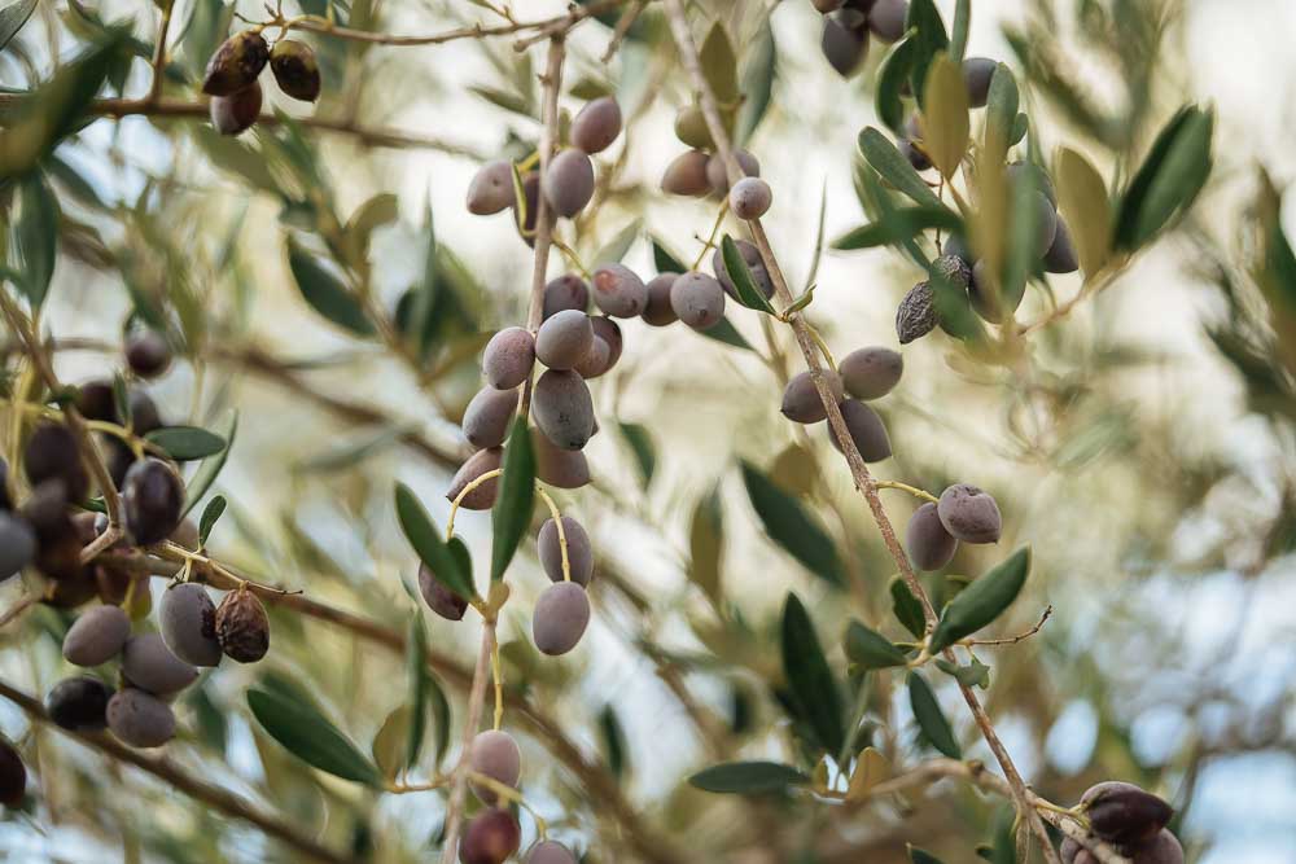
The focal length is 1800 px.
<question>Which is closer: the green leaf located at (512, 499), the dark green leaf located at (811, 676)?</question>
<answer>The green leaf is closest.</answer>
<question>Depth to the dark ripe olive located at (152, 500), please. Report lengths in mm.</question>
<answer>Its depth is about 375 millimeters.</answer>
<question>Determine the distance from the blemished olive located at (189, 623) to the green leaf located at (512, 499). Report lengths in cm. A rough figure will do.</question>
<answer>Just about 10 centimeters.</answer>
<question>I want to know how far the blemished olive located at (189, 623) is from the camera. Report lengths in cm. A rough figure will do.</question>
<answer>The camera is 43 centimeters from the blemished olive located at (189, 623).</answer>
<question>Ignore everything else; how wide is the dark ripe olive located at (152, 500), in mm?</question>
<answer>Around 12 millimeters, I'd say.</answer>
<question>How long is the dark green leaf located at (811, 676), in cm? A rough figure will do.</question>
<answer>I make the dark green leaf located at (811, 676) about 4 centimeters.</answer>
